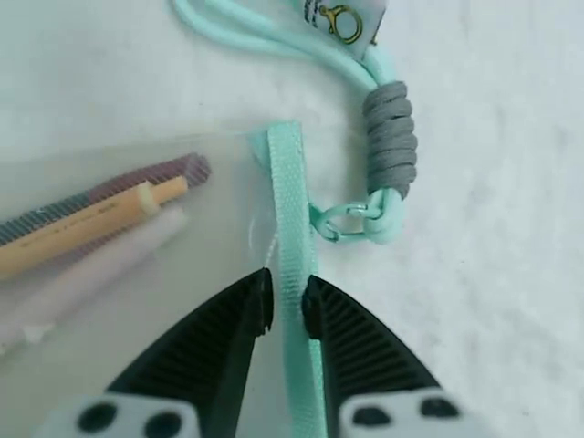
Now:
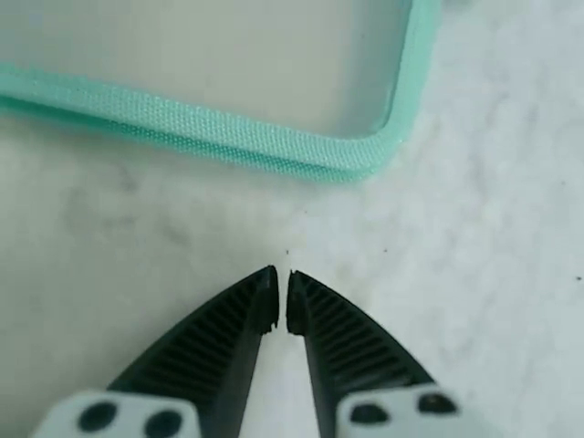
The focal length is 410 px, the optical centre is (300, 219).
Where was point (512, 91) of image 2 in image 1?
[432, 317]
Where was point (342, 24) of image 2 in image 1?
hidden
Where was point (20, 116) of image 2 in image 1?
out of view
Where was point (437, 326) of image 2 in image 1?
out of view
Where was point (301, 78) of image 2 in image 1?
hidden
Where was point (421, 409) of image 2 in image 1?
on the gripper
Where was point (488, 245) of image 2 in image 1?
out of view
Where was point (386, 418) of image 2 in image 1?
on the gripper
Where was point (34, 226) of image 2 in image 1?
out of view
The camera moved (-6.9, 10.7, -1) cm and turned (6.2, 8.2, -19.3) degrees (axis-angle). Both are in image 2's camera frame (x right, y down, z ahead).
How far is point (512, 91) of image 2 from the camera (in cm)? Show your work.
In image 1: (432, 317)
Lens distortion: small
Corrected for the turn = (432, 317) rotated by (-6.2, -8.2, 19.3) degrees = (327, 390)
Disparity in y = 390 − 91 = 299 px
Pixels from centre = 390 − 219 = 171 px
Depth = (focal length × move down − pixels from centre × move ahead) / disparity = (410 × 10.7 − 171 × (-1)) / 299 = (4387 − (-171)) / 299 = 4558 / 299 = 15.2 cm
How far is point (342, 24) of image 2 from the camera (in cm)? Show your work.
In image 1: hidden, so can't triangulate
Depth ≈ 14.9 cm
